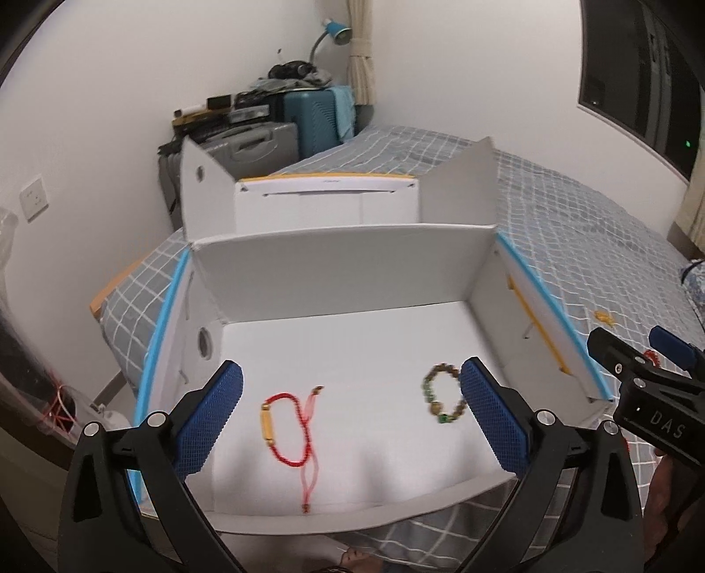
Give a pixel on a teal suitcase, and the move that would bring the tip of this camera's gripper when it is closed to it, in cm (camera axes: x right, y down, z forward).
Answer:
(308,119), offset (-15.6, -65.8, 71.5)

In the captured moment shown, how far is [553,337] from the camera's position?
0.198 meters

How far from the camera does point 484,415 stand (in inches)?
3.22

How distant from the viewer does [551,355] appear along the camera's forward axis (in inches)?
7.89

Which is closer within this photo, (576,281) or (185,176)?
(185,176)

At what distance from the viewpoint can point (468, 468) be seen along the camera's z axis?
7.82 inches

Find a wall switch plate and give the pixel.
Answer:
[34,198]

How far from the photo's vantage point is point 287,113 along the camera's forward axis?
831 millimetres

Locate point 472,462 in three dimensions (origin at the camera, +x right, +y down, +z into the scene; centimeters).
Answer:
(11.7, 16.7, 20.2)

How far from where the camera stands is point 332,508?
176 mm

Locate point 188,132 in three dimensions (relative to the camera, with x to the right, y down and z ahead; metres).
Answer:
(-0.486, -0.471, 0.603)

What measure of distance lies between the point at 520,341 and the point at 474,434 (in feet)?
0.361

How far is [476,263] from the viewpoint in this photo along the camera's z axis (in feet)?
1.012

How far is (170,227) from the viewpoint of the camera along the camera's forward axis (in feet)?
2.584

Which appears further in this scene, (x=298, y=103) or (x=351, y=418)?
(x=298, y=103)

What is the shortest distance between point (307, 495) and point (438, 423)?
0.143 m

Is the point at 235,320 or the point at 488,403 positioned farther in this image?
the point at 235,320

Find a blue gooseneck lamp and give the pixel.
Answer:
(337,34)

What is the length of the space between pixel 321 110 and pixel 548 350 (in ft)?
3.450

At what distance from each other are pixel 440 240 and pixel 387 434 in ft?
0.675

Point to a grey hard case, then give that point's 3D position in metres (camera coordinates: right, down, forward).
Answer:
(252, 147), at (-0.300, -0.433, 0.705)
